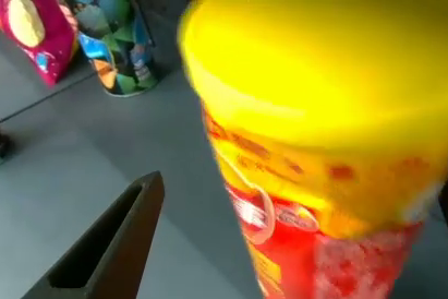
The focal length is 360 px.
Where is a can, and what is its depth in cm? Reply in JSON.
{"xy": [113, 37], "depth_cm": 36.3}
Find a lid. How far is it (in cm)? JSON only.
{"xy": [336, 64], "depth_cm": 7.2}
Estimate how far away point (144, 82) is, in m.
0.41
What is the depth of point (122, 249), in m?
0.09
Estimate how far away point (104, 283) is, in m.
0.08
